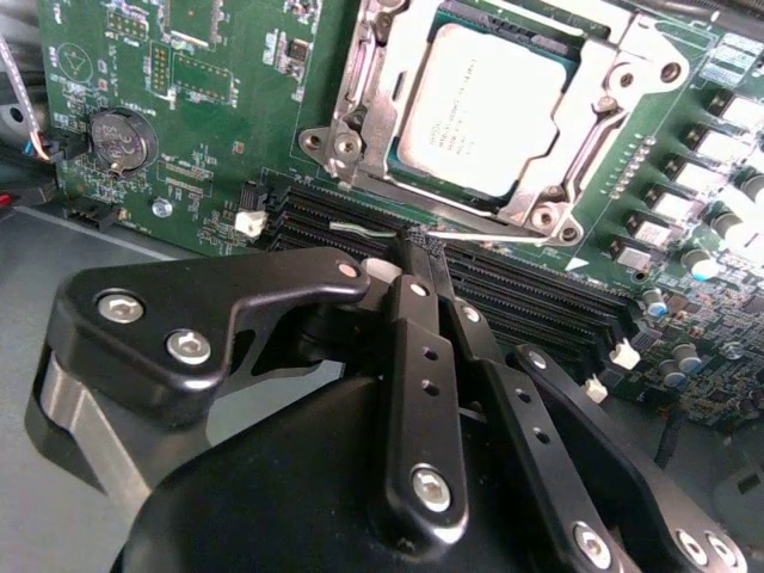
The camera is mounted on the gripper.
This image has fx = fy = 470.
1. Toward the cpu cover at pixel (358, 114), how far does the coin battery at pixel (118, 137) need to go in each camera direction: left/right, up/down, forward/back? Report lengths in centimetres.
right 8.5 cm, up 0.2 cm, back 1.7 cm
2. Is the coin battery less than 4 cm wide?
yep
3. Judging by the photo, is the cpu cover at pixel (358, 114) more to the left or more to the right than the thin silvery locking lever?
left
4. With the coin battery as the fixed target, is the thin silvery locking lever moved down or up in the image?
up
